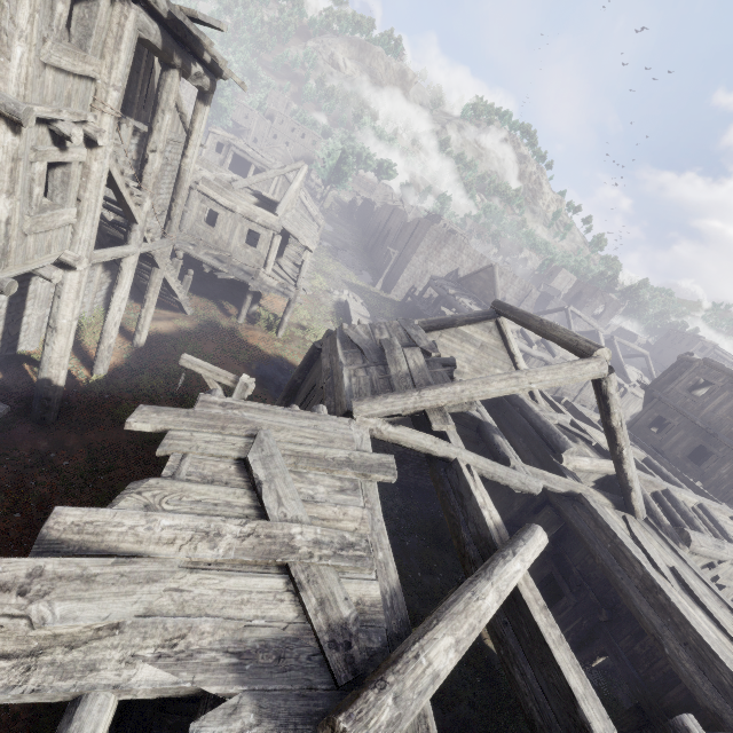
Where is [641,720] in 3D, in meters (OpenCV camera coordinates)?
(6.45, 8.30, 8.58)

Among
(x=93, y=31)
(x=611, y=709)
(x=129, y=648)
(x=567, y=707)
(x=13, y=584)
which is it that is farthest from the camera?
(x=611, y=709)

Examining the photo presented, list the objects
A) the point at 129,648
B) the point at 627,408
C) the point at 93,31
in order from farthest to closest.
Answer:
1. the point at 627,408
2. the point at 93,31
3. the point at 129,648

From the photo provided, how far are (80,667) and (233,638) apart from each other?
108 cm

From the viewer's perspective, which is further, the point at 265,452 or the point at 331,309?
the point at 331,309

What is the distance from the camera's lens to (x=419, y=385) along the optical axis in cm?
787

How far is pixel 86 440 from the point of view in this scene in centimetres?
1020

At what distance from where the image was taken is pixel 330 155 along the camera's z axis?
69062 mm

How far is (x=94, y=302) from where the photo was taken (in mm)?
14062

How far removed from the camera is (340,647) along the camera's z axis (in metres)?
3.34

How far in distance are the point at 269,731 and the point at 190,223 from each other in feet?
72.8

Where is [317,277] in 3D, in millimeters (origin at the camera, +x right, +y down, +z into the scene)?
(-4516, -8234, 34000)

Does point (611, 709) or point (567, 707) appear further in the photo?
point (611, 709)

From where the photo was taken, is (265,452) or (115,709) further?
(265,452)

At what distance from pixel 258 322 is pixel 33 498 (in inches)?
540

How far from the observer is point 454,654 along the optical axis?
11.1 ft

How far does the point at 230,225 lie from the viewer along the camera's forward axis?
20.3 m

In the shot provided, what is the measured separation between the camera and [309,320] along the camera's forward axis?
84.2ft

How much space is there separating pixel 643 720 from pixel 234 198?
24713 millimetres

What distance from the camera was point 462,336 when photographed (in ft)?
39.2

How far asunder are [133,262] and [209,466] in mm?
8928

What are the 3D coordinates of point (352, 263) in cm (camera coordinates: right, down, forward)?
(-183, -1313, 4694)

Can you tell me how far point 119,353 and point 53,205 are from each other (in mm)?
7268
